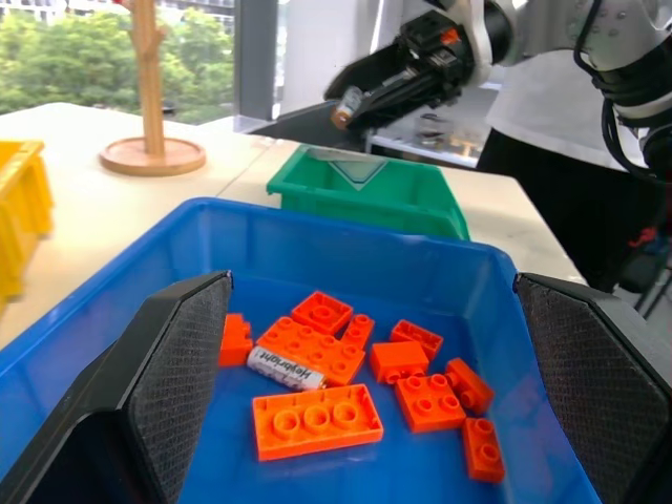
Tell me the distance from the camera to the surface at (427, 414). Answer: Roughly 8.6 inches.
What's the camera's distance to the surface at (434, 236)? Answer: 11.8 inches, roughly.
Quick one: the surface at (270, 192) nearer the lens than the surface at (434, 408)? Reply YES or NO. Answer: NO
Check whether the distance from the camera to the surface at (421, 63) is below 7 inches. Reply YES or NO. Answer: NO
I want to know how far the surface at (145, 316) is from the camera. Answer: Approximately 2.8 inches.
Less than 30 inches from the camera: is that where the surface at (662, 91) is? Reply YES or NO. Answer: YES
